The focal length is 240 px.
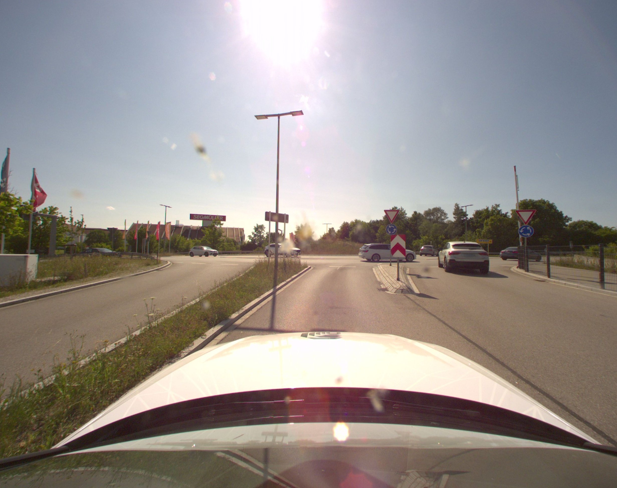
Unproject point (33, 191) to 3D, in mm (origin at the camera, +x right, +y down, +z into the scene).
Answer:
(-19693, -3757, 18175)

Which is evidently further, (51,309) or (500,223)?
(500,223)

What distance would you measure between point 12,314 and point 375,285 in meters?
8.95

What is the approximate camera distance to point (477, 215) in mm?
62441

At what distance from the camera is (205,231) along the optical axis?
196ft

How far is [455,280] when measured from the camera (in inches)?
362

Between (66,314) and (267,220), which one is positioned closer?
(66,314)

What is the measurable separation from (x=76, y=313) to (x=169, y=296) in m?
1.89

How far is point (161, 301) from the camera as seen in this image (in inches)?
253

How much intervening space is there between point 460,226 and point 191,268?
73428mm

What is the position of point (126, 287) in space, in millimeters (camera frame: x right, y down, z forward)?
(-6213, 1453, 8583)

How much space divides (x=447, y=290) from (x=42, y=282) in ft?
53.5

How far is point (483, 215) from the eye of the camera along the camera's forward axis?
60101 millimetres

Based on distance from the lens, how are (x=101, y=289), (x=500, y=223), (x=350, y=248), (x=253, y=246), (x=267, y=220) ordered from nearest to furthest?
(x=101, y=289)
(x=267, y=220)
(x=350, y=248)
(x=500, y=223)
(x=253, y=246)

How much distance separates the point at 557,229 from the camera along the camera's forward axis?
53.0 meters

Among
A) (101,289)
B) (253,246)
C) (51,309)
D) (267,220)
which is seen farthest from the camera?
(253,246)

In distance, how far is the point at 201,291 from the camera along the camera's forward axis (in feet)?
25.0

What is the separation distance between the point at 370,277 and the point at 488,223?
54839 mm

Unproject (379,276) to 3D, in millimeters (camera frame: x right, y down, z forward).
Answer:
(3063, 1368, 10410)

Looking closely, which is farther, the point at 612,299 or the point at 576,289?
the point at 576,289

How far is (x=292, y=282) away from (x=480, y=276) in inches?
312

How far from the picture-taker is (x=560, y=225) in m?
53.5

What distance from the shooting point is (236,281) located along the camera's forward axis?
7.82 m
